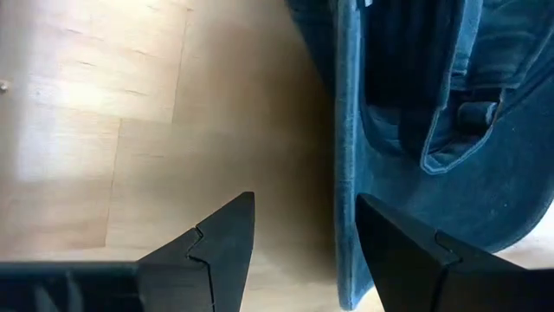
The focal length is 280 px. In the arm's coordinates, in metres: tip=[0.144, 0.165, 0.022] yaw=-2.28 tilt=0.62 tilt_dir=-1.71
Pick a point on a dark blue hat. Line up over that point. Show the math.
Dark blue hat: at (344, 173)
Where the gripper would land: (284, 201)
Error right in the picture ≈ -0.005 m, ignoring height (the point only appears right of the landing spot because of the viewpoint)
Error up in the picture ≈ 0.015 m
Picture right, in the arm's axes = (cos(yaw), sin(yaw)) = (cos(-2.28), sin(-2.28)) = (-0.651, -0.759)
Picture up, in the arm's axes = (-sin(yaw), cos(yaw)) = (0.759, -0.651)
Move = error right × picture right + error up × picture up = -0.005 × (-0.651, -0.759) + 0.015 × (0.759, -0.651) = (0.015, -0.006) m
Goal = tip + move = (0.144, 0.165) + (0.015, -0.006) = (0.159, 0.159) m
Distance to move = √(0.015² + (-0.006)²) = 0.016 m
Lined up before the move (within 0.02 m)? 0.016 < 0.02, so yes
